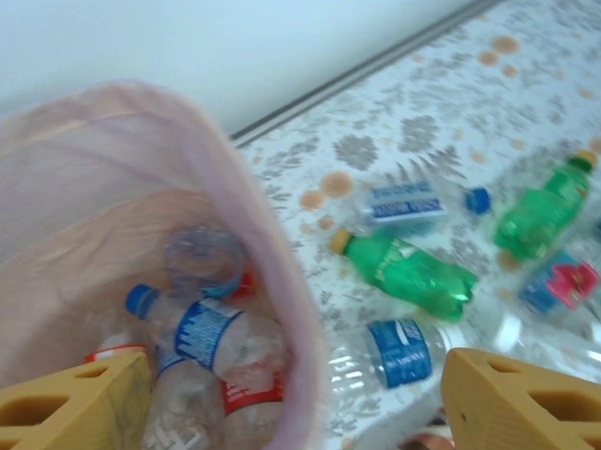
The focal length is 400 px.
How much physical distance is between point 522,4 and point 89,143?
0.710 meters

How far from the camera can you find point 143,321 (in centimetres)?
37.3

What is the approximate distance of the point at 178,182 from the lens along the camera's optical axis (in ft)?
0.989

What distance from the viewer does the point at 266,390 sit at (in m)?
0.344

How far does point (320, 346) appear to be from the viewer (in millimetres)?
161

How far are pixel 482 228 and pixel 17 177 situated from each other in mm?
478

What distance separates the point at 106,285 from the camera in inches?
14.41

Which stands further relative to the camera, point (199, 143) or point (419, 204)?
point (419, 204)

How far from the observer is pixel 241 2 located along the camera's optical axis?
456 millimetres

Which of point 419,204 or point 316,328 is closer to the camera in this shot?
point 316,328

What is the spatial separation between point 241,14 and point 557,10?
518 mm

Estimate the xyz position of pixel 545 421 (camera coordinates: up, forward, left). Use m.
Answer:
(-0.030, 0.061, -0.037)

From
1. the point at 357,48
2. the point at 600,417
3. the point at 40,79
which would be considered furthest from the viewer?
the point at 357,48

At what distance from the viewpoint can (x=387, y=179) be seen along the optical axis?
1.751ft

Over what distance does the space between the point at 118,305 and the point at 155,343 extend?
0.054 metres

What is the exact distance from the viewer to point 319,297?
0.473m

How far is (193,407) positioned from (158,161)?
23.1 centimetres

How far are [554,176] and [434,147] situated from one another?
0.486ft

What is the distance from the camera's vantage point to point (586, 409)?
70 mm

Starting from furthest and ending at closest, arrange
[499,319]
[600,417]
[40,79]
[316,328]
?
[499,319], [40,79], [316,328], [600,417]

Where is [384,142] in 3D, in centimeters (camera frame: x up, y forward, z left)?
(11.5, 55.8, -11.7)

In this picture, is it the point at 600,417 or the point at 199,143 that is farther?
the point at 199,143

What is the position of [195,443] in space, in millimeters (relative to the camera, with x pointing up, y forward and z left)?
(-205, 368, 99)
